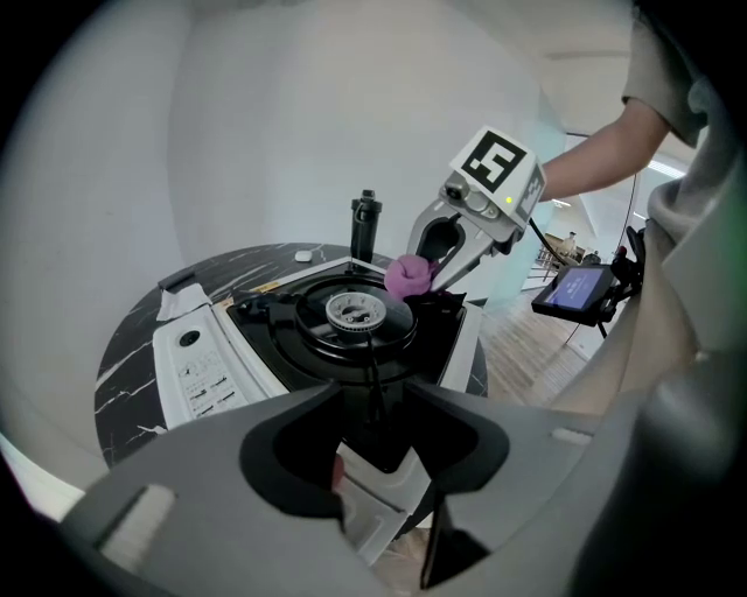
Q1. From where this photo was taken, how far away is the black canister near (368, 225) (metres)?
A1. Its depth is about 0.474 m.

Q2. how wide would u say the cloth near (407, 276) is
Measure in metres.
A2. Roughly 0.056 m.

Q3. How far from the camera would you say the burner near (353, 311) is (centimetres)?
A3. The camera is 20.2 cm from the burner near (353, 311).

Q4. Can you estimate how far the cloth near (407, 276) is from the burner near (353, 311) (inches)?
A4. Approximately 2.9 in.

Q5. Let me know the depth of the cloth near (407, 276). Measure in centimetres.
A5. I'd say 19.0 cm.

